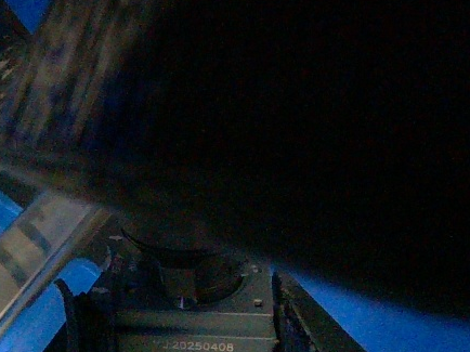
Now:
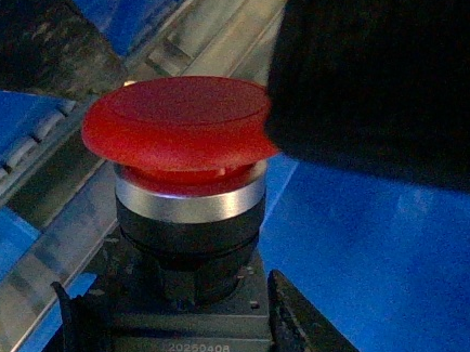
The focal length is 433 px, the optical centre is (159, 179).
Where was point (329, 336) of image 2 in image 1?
on the gripper
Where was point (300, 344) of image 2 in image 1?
on the gripper
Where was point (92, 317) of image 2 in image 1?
on the gripper
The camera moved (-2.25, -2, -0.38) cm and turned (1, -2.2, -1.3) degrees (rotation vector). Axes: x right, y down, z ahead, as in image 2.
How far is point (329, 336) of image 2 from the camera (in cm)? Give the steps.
Match in image 1: it moves with the camera, so can't triangulate
Depth by eye ≈ 7.3 cm
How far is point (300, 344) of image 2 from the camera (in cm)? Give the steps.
Match in image 1: it moves with the camera, so can't triangulate
Depth by eye ≈ 7.4 cm
